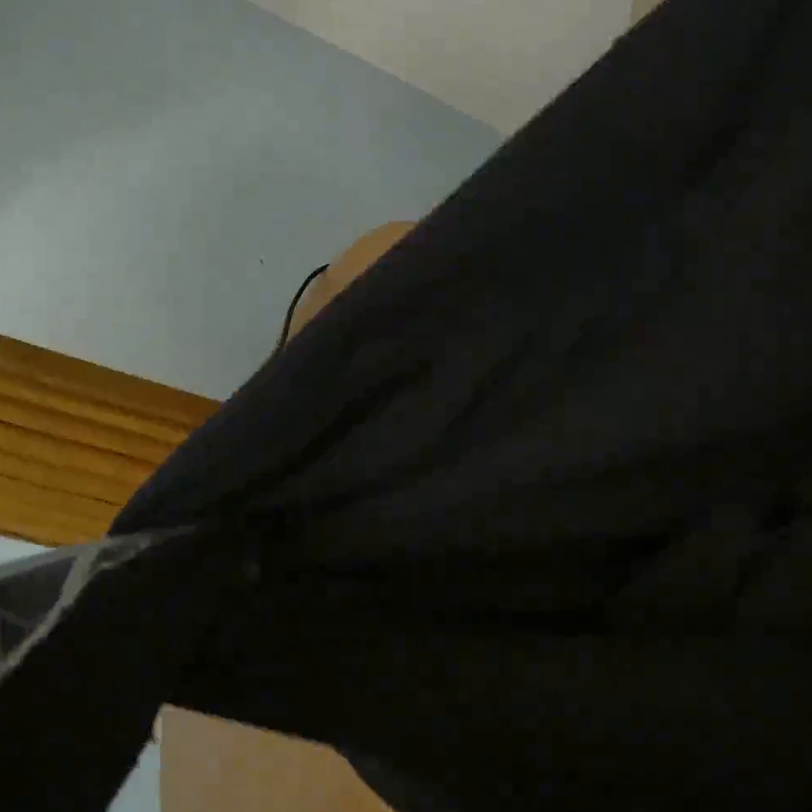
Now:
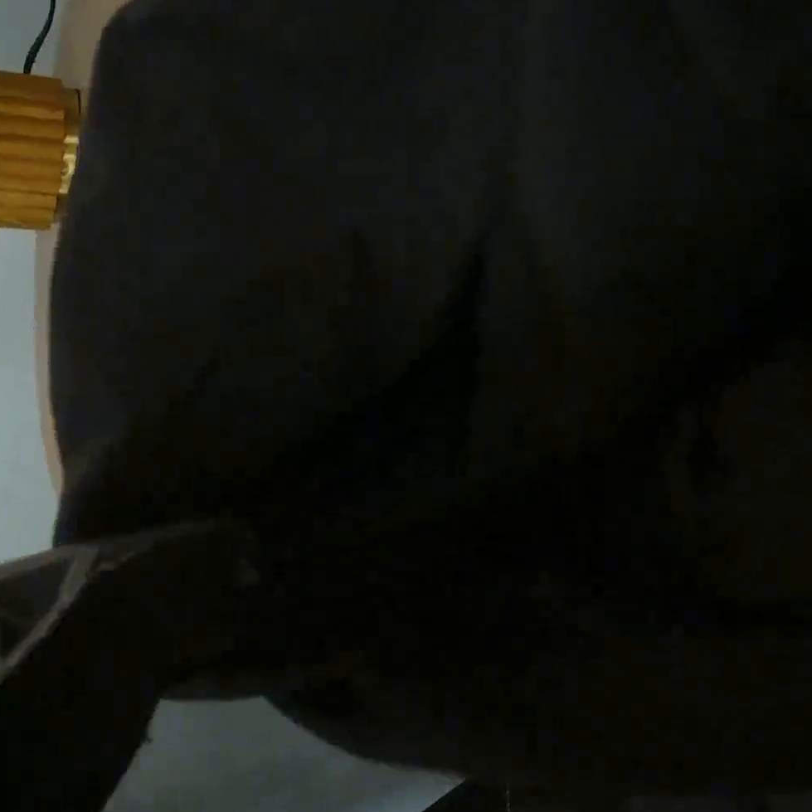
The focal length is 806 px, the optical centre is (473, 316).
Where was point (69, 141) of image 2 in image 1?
hidden
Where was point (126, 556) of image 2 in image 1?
on the gripper
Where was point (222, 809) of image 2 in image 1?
out of view
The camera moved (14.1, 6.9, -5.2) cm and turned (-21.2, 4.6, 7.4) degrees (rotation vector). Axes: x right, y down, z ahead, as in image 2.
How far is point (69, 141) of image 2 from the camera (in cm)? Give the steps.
Match in image 1: hidden, so can't triangulate
Estimated depth ~ 58.0 cm
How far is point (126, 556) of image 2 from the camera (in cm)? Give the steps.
Match in image 1: it moves with the camera, so can't triangulate
Estimated depth ~ 8.8 cm
